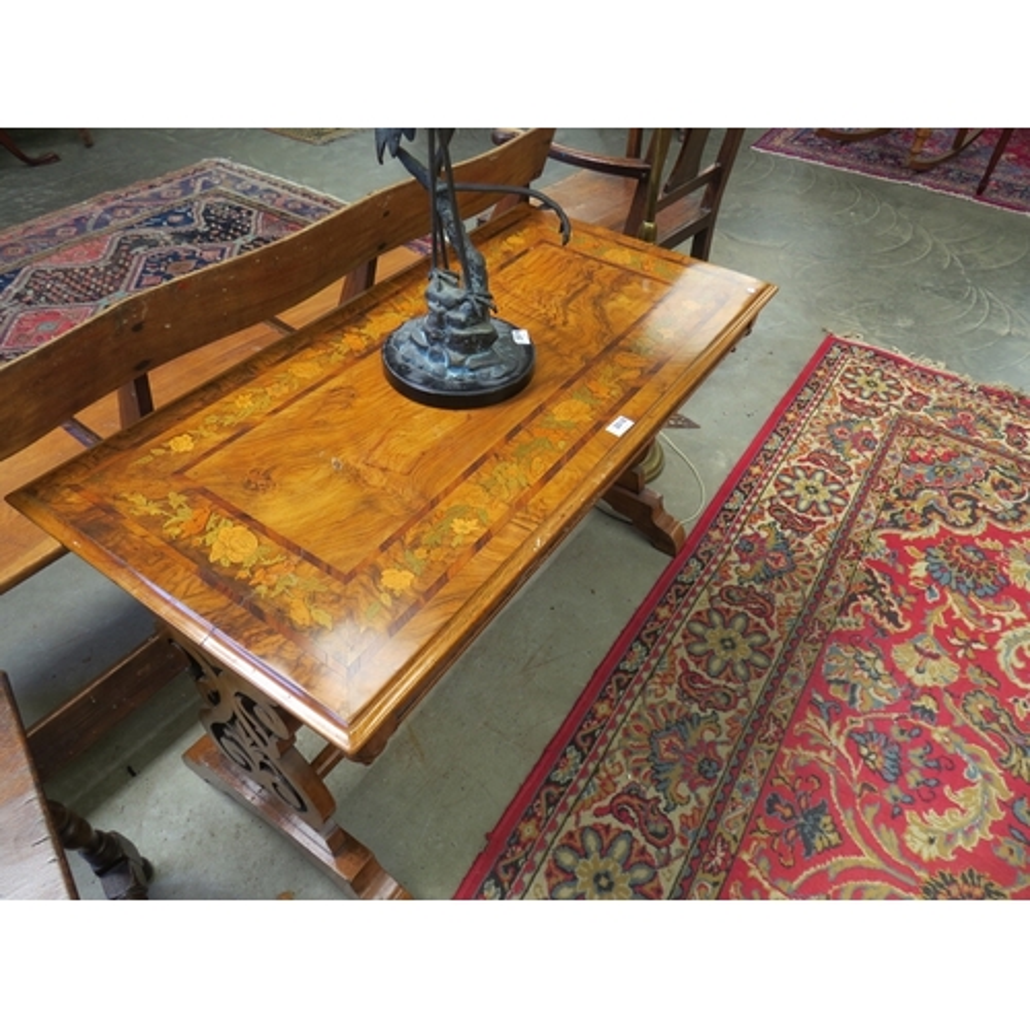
Which has more distance from the camera: pixel (176, 606) or the turned chair leg at (104, 855)?
=> turned chair leg at (104, 855)
distance camera the carved trestle leg at (277, 775)
I need it in feet. Just the number.
=> 4.7
Which object has the greater depth, the wrought iron lamp base or pixel (746, 853)?
=> pixel (746, 853)
What's the distance to pixel (907, 713) from the camera position, in feet? Just the number.
=> 5.8
